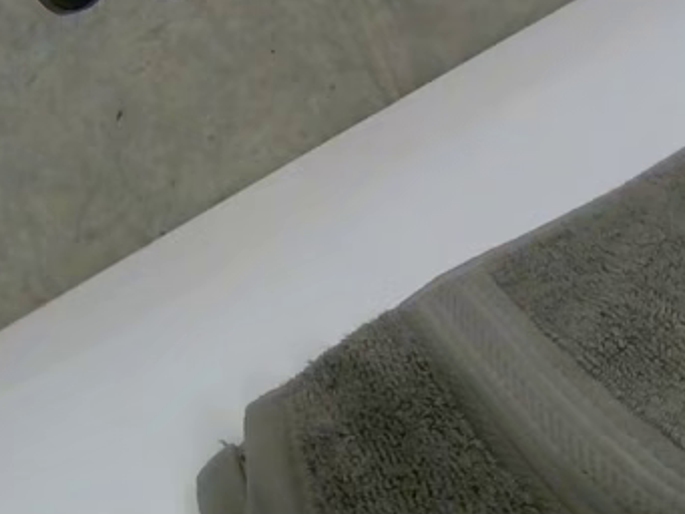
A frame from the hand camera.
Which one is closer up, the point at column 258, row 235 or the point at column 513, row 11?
The point at column 258, row 235
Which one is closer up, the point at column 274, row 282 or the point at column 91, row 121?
The point at column 274, row 282
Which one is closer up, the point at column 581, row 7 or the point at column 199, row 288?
The point at column 199, row 288
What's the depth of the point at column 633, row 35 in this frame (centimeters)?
53.3 centimeters
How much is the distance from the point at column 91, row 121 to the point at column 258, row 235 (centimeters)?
18.0 centimeters
